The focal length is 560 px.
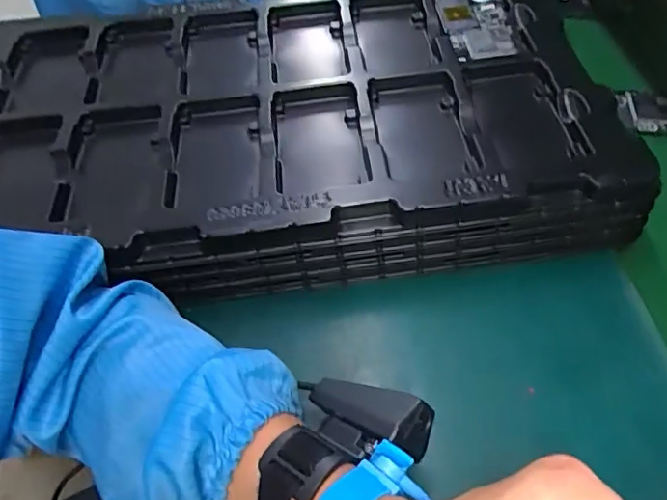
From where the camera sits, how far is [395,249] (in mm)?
411

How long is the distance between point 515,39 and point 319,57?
191mm

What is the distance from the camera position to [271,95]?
489mm

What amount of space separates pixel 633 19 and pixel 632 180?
1.315 feet

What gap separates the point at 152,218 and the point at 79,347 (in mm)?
111

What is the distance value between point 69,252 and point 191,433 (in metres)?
0.14

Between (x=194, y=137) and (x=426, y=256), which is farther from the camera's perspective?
(x=194, y=137)

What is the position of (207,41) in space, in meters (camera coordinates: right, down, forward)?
(-0.124, -0.206, 0.573)

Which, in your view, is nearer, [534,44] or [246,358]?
[246,358]

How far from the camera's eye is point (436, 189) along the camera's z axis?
15.59 inches

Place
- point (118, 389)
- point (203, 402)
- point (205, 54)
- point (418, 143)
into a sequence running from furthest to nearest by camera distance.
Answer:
point (205, 54)
point (418, 143)
point (118, 389)
point (203, 402)

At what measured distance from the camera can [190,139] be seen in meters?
0.49

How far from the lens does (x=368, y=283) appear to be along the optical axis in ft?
1.43

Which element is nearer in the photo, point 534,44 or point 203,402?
point 203,402

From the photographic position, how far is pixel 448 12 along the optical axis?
0.55m

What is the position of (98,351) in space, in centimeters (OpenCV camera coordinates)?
(-13.6, 6.0, 33.1)

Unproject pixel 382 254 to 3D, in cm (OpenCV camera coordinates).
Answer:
(3.8, 0.4, 41.5)

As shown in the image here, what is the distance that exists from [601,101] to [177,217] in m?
0.34

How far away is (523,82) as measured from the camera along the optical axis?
49.4 cm

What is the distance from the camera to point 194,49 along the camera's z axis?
22.36 inches

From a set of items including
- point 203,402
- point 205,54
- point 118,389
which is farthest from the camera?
point 205,54

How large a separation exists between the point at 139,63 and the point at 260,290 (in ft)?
0.89

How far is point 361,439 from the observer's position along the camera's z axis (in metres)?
0.29
